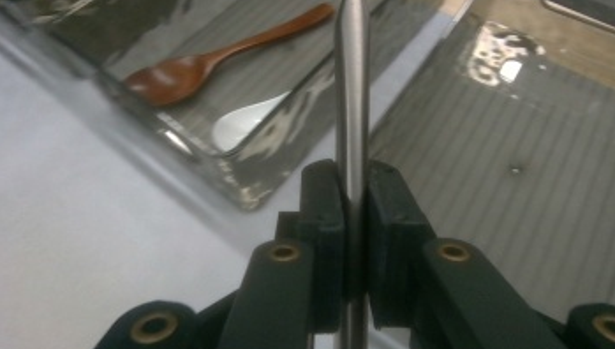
What's the z-distance of the point at (481, 150) from the camera? No need to be exact.
about 263 mm
Camera distance of the white spoon @ (244, 118)? No need to be exact.
about 265 mm
Please identify which of the point at (281, 274) and the point at (44, 155) is nearest the camera.
the point at (281, 274)
From the camera's point of view, how much farther is the wooden spoon @ (203, 60) than the point at (76, 304)? No need to be exact.
about 60 mm
Which is closer: the point at (474, 277), the point at (171, 6)?
the point at (474, 277)
What's the camera depth reading for the point at (168, 203)? No need to be exact.
about 254 mm
Calculate the distance from the wooden spoon @ (203, 60) to the white spoon @ (244, 118). No need to be exact.
about 62 mm
